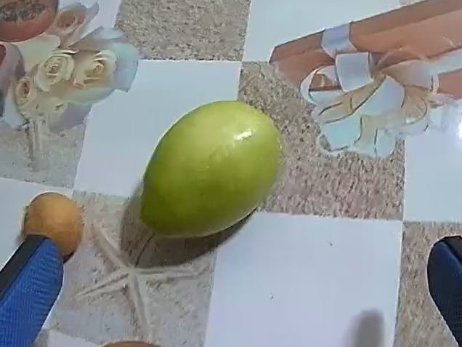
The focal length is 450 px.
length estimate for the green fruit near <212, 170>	5.4 cm
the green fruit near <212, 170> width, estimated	3.9 cm
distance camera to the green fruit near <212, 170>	13.5 cm
